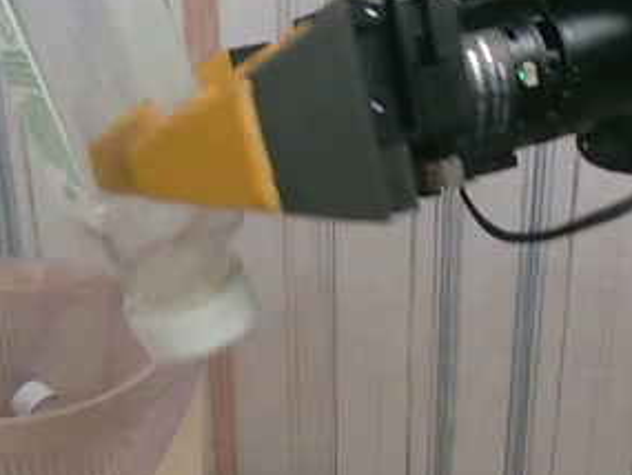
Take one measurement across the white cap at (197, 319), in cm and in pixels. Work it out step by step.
Physical size: about 3.8 cm
Endpoints: (139, 337), (253, 303)
Apparent size = sqrt((253 - 139)^2 + (337 - 303)^2) = 119 px
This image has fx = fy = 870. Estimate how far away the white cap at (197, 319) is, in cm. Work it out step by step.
Depth = focal length * physical size / apparent size = 870 * 3.8 / 119 = 27.8 cm
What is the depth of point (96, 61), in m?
0.225
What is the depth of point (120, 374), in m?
0.671
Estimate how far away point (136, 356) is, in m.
0.662
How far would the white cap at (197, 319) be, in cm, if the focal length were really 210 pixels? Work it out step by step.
Depth = focal length * physical size / apparent size = 210 * 3.8 / 119 = 6.7 cm
